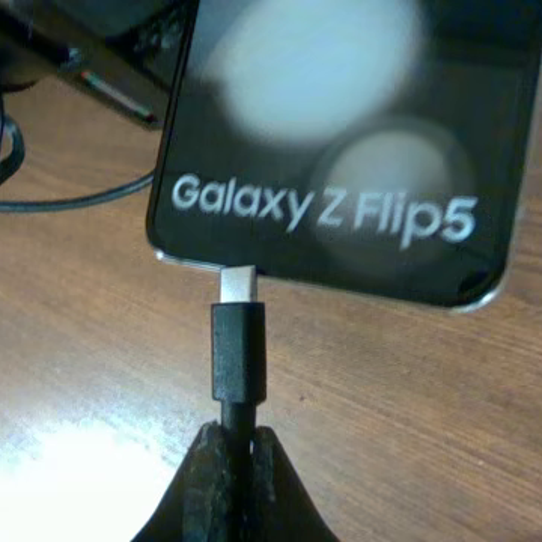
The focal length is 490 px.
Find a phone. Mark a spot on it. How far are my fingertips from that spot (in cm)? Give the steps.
Where the fingertips would meet: at (244, 448), depth ≈ 9.5 cm
Phone: at (351, 115), depth ≈ 9.3 cm
Ahead = object depth - fingertip depth = 9.3 - 9.5 = -0.2 cm
Right of the fingertips ≈ 2.0 cm
Down from the fingertips ≈ -6.4 cm
Distance = √(ahead² + right² + down²) = √((-0.2)² + 2.0² + (-6.4)²) = 6.7 cm
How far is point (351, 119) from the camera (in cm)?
9.3
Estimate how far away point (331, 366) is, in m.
0.231
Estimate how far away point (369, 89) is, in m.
0.092
